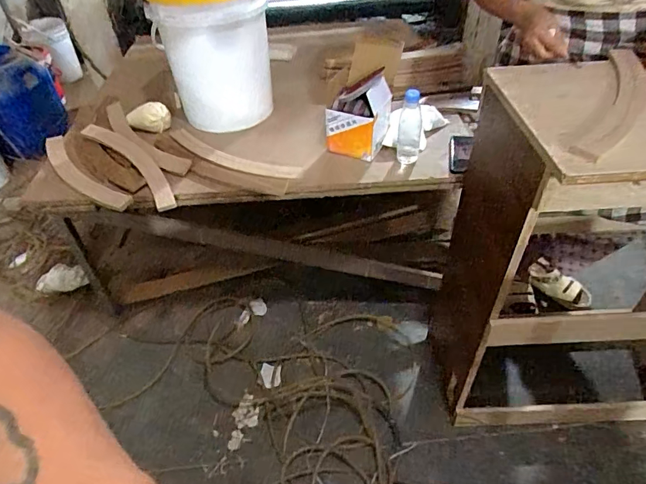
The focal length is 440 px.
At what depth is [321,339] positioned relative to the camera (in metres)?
1.55

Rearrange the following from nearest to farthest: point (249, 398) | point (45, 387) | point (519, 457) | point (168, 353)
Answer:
1. point (45, 387)
2. point (519, 457)
3. point (249, 398)
4. point (168, 353)

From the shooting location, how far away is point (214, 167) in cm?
114.7

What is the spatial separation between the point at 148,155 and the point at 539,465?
1.38 metres

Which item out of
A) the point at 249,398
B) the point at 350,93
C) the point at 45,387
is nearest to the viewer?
the point at 45,387

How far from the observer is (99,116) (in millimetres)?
1401

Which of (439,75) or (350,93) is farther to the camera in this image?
(439,75)

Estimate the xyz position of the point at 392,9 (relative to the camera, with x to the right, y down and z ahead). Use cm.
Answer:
(33.8, -113.2, 212.0)

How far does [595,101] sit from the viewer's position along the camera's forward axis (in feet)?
2.64

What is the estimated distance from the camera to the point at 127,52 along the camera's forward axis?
1.84 m

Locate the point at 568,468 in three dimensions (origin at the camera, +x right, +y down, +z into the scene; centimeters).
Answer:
(68.4, 63.1, 124.9)

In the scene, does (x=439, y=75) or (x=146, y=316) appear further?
(x=146, y=316)

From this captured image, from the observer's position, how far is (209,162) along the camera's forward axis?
1.16 m

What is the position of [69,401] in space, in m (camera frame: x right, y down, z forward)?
(-0.173, 0.109, 0.302)

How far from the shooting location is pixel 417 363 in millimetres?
1462

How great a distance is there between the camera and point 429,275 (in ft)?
4.91

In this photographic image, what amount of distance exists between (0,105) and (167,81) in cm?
123.2

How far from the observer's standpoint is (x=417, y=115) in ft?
3.58

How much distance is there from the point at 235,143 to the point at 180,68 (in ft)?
0.81

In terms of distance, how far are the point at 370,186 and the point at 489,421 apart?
0.79 metres

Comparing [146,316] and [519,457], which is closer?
[519,457]

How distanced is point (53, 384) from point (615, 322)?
1.05 metres

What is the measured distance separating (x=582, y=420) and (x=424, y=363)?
18.32 inches
